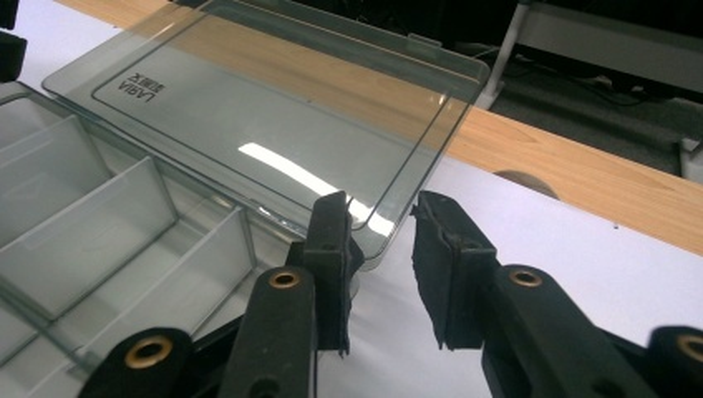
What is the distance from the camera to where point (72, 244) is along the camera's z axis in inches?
5.14

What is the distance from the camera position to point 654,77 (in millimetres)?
1234

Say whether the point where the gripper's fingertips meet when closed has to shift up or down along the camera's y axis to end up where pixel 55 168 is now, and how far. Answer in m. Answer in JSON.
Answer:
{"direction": "up", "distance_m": 0.020}

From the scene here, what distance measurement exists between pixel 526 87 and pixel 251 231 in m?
1.742

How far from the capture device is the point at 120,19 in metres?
0.359

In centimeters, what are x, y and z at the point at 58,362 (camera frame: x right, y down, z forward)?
(-10.6, 5.9, 13.0)

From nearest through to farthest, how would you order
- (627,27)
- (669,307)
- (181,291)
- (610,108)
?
(181,291), (669,307), (627,27), (610,108)

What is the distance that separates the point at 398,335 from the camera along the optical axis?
148 millimetres

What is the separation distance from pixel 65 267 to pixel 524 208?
0.702 feet

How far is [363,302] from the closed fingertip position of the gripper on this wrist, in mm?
59

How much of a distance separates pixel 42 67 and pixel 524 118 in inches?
59.10

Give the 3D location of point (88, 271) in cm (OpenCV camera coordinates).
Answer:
(-10.3, 2.9, 14.1)

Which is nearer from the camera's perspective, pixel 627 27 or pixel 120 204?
pixel 120 204

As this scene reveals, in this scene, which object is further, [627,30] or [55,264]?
[627,30]

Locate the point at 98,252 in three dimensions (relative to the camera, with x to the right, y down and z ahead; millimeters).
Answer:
(-100, 22, 142)

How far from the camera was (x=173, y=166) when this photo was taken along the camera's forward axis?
14.1 cm

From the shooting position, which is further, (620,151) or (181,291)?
(620,151)

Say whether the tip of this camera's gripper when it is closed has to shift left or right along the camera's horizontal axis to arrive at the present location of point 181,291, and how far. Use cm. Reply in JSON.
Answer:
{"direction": "left", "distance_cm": 6.6}

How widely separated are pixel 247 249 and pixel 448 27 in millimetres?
1625

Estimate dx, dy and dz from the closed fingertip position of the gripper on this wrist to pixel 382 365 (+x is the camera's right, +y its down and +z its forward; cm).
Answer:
(0.3, 5.8, 2.7)

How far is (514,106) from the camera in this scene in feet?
4.863

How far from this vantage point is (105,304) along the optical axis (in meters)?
0.145

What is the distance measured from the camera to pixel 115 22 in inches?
13.88

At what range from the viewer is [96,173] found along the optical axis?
178mm

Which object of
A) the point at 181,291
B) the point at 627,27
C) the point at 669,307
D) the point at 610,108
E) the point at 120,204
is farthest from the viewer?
the point at 610,108

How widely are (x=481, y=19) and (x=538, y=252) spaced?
1799 mm

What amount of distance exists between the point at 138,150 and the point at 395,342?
0.132m
